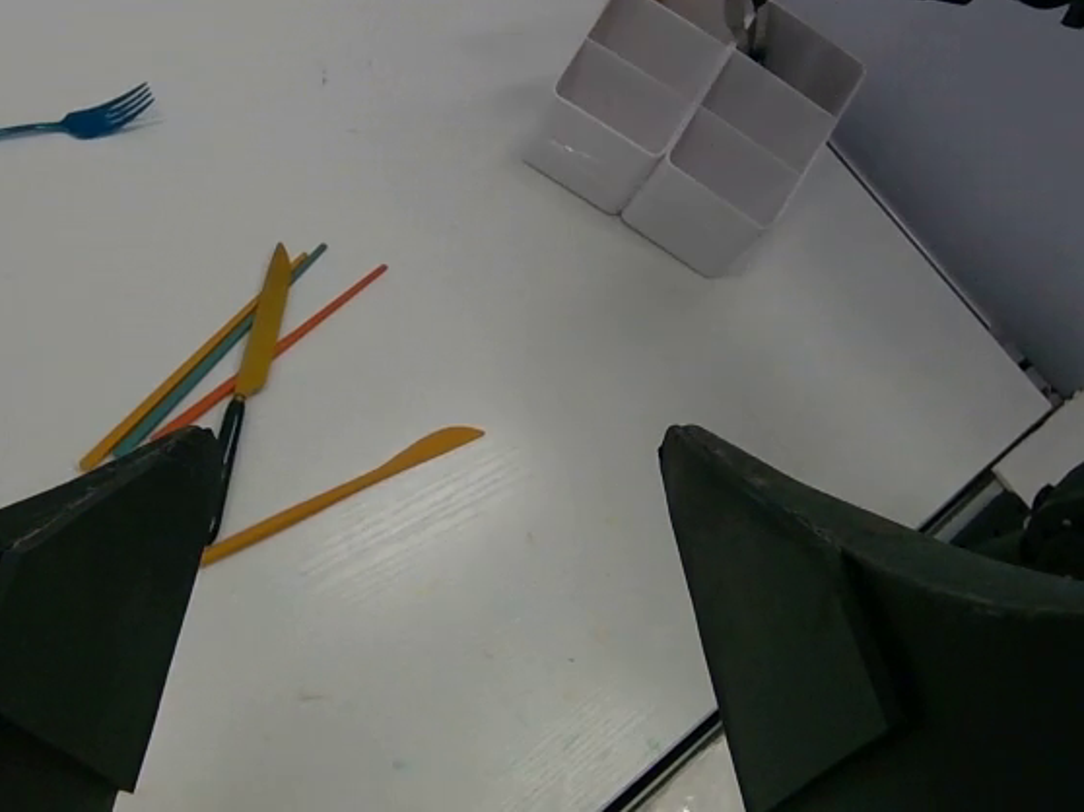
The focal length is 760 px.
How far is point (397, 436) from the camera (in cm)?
45.3
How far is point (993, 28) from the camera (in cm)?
65.6
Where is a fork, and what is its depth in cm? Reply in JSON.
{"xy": [101, 121], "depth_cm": 49.0}
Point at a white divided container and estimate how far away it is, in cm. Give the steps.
Pixel: (745, 123)
Opposite edges: (584, 45), (801, 176)
Span in the image = √((801 − 584)² + (176 − 45)²) = 253 px
Physical span ≈ 18.5 cm
Depth = focal length × physical span / span in the image = 760 × 18.5 / 253 = 55.6 cm
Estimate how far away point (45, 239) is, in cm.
44.0
